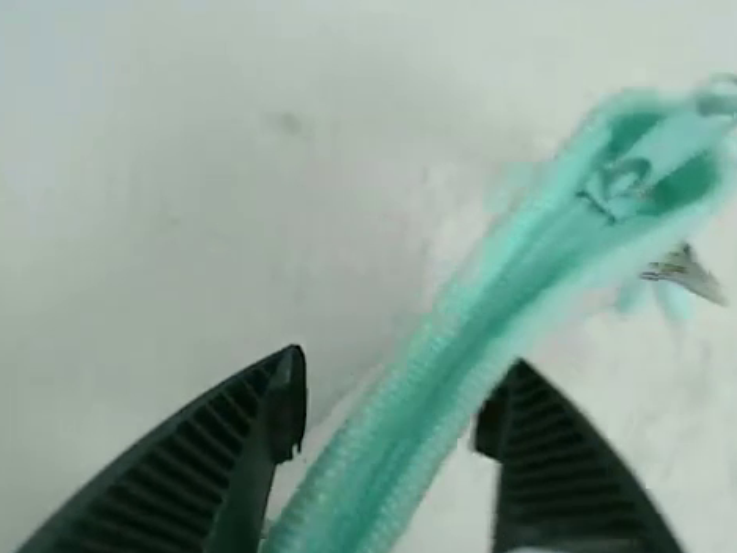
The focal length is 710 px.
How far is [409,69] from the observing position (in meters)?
0.336

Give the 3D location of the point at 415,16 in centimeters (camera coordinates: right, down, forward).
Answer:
(2.3, -12.5, 33.9)

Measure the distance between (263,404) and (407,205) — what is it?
22.2 centimetres

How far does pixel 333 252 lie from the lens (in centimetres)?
33.2

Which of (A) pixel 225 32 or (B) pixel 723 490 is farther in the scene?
(A) pixel 225 32

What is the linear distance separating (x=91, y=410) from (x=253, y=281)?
10.5 cm

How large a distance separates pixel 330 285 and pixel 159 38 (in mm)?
165

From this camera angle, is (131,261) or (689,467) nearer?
(689,467)

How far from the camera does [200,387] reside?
1.109 ft

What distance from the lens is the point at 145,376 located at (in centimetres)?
34.6

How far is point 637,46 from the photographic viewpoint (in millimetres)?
313

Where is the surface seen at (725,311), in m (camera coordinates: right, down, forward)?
(0.144, 0.014, 0.292)

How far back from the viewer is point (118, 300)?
1.165 feet

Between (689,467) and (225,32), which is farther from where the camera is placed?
(225,32)

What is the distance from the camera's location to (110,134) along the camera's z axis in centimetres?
37.0

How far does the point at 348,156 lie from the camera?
0.337 meters

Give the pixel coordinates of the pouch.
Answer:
(520, 264)
